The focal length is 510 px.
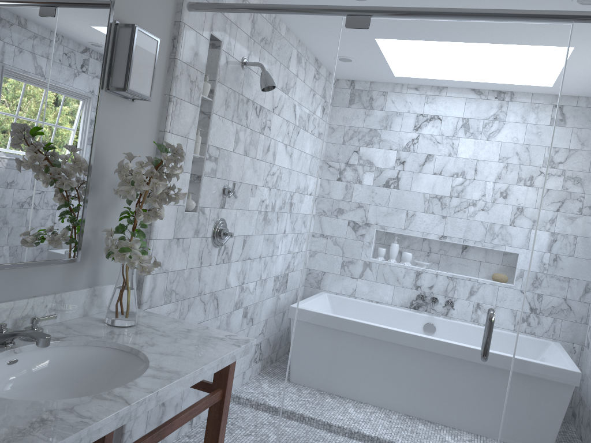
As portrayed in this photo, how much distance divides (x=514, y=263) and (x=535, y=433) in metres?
1.95

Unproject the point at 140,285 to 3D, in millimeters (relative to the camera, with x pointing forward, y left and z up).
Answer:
(2306, 698, -287)

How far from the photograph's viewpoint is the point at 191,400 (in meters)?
4.69

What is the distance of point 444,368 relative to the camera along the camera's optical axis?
4.73 m

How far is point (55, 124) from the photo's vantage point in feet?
5.58

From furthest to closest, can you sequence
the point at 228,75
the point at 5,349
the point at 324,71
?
the point at 324,71, the point at 228,75, the point at 5,349

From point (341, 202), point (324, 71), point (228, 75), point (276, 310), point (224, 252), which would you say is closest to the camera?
point (224, 252)

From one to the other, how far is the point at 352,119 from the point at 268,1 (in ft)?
13.6

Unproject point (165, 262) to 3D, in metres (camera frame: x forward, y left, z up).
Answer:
(4.95, 1.26, -0.40)

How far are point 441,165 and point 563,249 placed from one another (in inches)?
66.4

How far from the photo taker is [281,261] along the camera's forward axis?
5.82 meters

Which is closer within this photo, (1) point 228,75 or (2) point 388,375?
(2) point 388,375

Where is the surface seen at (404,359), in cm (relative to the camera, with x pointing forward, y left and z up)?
(483, -103, -130)

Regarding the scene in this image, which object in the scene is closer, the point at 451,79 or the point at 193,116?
the point at 193,116

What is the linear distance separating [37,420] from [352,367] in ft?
13.3

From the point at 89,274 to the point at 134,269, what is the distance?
20cm

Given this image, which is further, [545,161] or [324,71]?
[324,71]

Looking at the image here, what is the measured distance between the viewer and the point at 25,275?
5.63 ft

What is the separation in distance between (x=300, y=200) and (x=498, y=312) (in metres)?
2.58

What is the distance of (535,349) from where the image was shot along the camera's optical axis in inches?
210

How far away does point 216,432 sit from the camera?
6.36 ft

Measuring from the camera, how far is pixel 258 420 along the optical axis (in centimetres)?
463

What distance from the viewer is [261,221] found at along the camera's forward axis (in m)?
5.68
